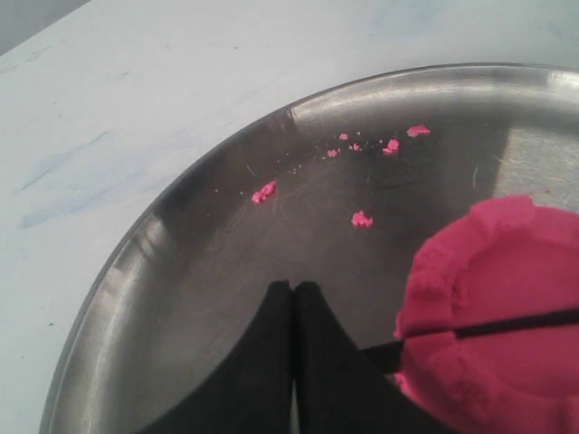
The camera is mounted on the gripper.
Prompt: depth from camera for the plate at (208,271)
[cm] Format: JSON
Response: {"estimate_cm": 18.2}

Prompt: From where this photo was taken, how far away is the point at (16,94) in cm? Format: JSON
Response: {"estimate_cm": 31.8}

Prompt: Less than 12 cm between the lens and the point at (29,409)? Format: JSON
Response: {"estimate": false}

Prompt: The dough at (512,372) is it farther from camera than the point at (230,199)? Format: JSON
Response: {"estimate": false}

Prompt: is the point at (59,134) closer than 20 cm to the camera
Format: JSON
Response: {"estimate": false}

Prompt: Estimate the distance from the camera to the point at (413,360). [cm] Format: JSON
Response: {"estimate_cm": 11.3}

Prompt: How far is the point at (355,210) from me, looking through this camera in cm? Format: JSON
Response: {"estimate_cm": 18.7}

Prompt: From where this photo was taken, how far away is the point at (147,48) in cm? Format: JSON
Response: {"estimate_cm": 32.7}

